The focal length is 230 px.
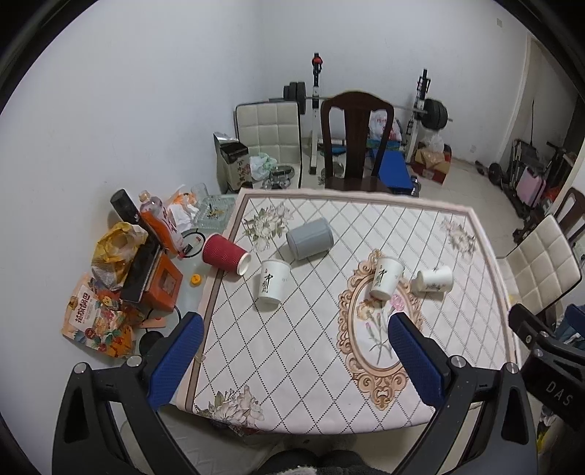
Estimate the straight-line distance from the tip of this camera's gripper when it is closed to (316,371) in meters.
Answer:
0.375

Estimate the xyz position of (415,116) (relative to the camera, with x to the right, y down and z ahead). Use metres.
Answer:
(1.167, -1.266, 1.653)

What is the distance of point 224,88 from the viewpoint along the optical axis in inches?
39.75

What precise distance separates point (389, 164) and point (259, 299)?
167.9 centimetres

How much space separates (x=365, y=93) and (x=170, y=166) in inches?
40.53

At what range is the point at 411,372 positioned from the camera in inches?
3.30

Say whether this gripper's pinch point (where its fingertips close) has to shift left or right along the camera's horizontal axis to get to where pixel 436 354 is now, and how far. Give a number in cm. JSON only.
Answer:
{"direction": "right", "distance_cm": 6.1}

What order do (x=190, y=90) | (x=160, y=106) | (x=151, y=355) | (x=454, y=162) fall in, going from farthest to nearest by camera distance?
1. (x=454, y=162)
2. (x=190, y=90)
3. (x=160, y=106)
4. (x=151, y=355)

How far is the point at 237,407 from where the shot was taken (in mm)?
379

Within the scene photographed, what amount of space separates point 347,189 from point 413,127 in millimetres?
1296

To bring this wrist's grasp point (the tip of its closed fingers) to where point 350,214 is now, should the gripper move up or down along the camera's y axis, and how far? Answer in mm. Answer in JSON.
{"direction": "up", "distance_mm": 141}

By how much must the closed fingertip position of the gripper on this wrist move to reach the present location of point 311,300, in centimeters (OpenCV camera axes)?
(4.2, 9.0, 39.7)

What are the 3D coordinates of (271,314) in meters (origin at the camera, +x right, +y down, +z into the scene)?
(-0.053, 0.156, 0.510)

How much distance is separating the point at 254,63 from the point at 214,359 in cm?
200.6

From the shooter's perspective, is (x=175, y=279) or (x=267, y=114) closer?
(x=175, y=279)

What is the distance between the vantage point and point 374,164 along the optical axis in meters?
1.289

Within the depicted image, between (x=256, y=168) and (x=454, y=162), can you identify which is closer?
(x=256, y=168)

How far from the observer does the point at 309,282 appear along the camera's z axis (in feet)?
1.823

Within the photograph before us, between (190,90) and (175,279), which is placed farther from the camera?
(190,90)

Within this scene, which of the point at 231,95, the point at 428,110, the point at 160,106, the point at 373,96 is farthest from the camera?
the point at 428,110

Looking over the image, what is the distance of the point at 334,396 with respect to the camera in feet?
1.276

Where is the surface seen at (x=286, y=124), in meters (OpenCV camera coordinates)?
(-0.045, -0.762, 1.240)

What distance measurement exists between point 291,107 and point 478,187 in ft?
7.659

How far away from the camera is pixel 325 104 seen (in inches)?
39.93

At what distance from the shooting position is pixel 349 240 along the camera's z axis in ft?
2.061

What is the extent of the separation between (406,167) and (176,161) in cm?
173.8

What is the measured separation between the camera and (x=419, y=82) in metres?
1.387
